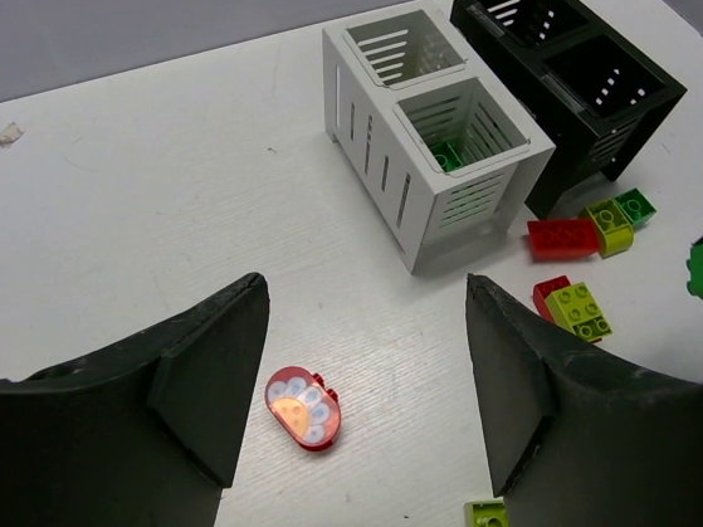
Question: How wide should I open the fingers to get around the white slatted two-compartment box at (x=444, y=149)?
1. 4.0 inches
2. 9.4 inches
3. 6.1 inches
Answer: 3. 6.1 inches

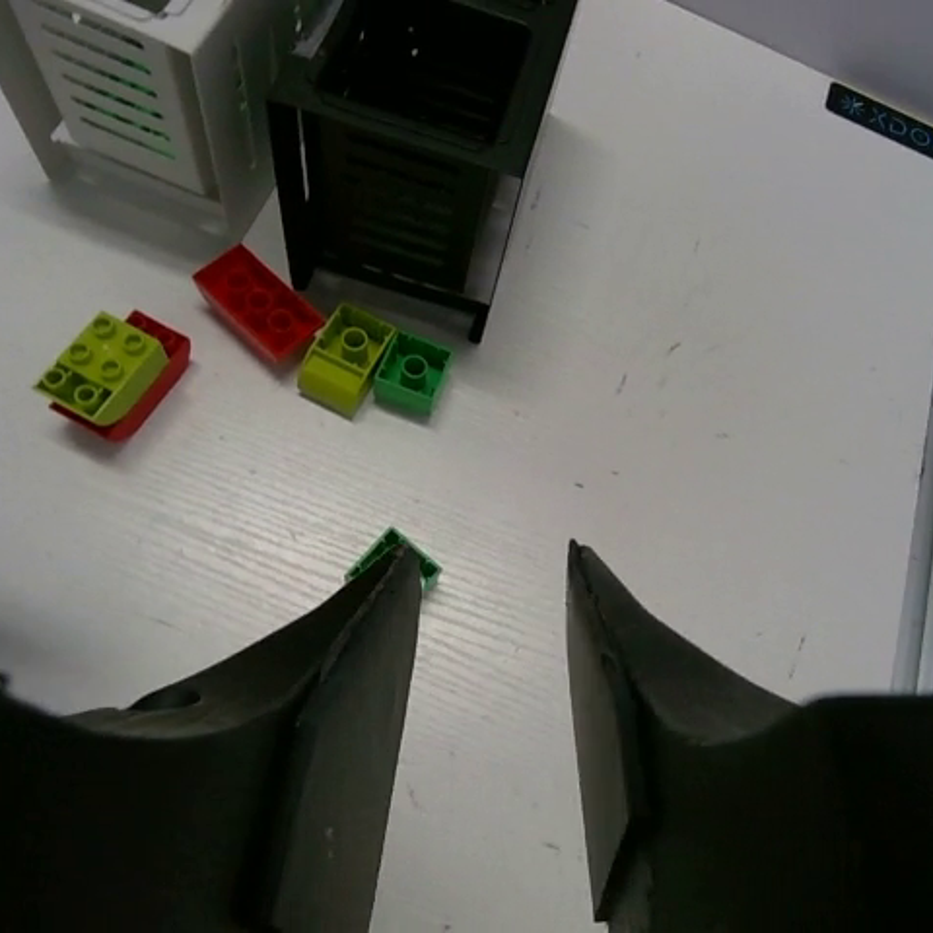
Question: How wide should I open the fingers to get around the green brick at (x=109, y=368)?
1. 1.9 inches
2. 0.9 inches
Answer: 1. 1.9 inches

